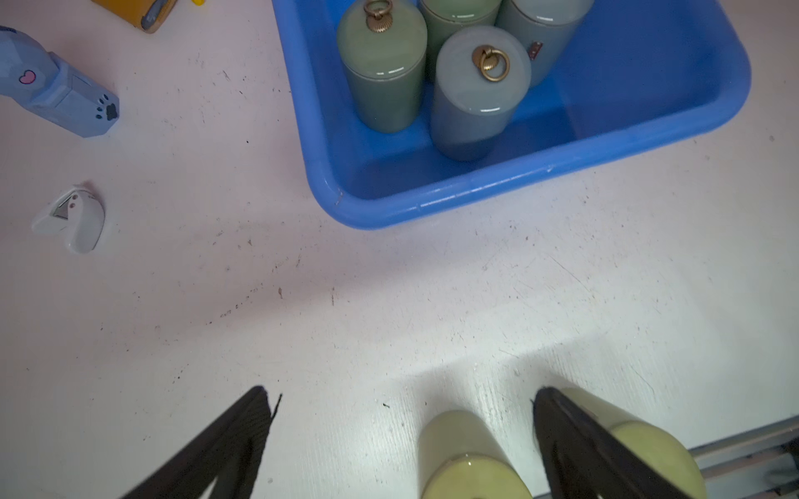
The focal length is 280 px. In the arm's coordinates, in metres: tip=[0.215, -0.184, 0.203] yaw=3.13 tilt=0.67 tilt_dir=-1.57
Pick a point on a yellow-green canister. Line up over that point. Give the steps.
Yellow-green canister: pixel (471, 454)
Where the gripper would land: (402, 338)
Offset right in the image ~ 0.048 m
Offset up in the image ~ -0.064 m
Image right, in the arm's axes = (cos(yaw), sin(yaw)) = (cos(3.13), sin(3.13)) = (-1.000, 0.012)
Image up, in the arm's axes = (-sin(yaw), cos(yaw)) = (-0.012, -1.000)
Move = offset right * image right + offset up * image up = 0.048 * (-1.000, 0.012) + (-0.064) * (-0.012, -1.000) = (-0.047, 0.065) m
New position = tip + move = (0.215, -0.184) + (-0.047, 0.065) = (0.168, -0.119) m
Length of the move = sqrt((-0.047)**2 + 0.065**2) = 0.080 m
Already lined up (within 0.02 m)? 0.080 >= 0.02, so no
